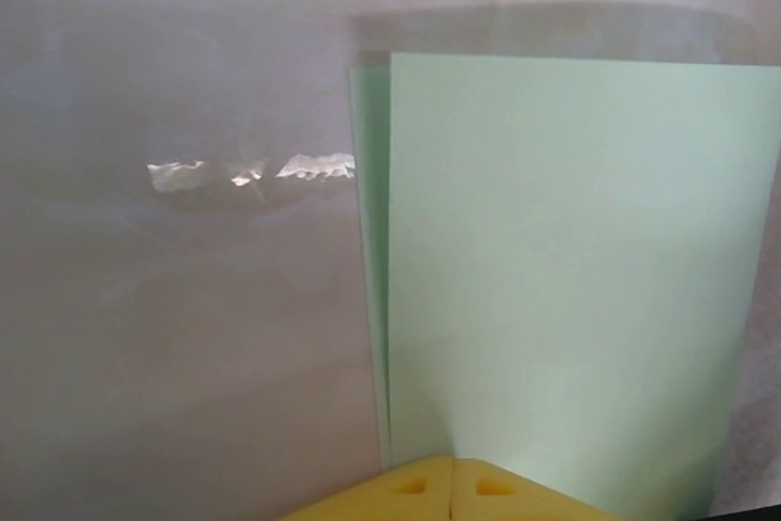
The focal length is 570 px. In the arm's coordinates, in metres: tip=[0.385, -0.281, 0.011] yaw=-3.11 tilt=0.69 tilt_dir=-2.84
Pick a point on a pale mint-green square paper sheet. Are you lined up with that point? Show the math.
Pale mint-green square paper sheet: pixel (576, 216)
Spot straight below the gripper: (450, 487)
Error right in the picture ≈ 0.025 m
Error up in the picture ≈ 0.042 m
Picture right, in the arm's axes = (cos(yaw), sin(yaw)) = (cos(-3.11), sin(-3.11)) = (-1.000, -0.032)
Picture up, in the arm's axes = (-sin(yaw), cos(yaw)) = (0.032, -1.000)
Move = error right × picture right + error up × picture up = 0.025 × (-1.000, -0.032) + 0.042 × (0.032, -1.000) = (-0.024, -0.043) m
Goal = tip + move = (0.385, -0.281) + (-0.024, -0.043) = (0.361, -0.324) m
Length of the move = √((-0.024)² + (-0.043)²) = 0.049 m
Lined up (within 0.02 m)? 0.049 ≥ 0.02, so no
